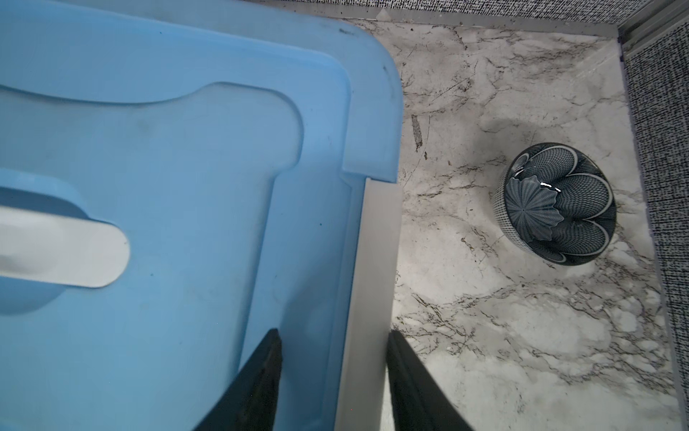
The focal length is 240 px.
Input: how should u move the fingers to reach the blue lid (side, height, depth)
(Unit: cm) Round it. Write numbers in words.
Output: Left: five centimetres; up: six centimetres; forward: five centimetres.
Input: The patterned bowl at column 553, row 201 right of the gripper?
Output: Yep.
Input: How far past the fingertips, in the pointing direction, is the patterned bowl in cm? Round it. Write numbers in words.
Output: Eighteen centimetres.
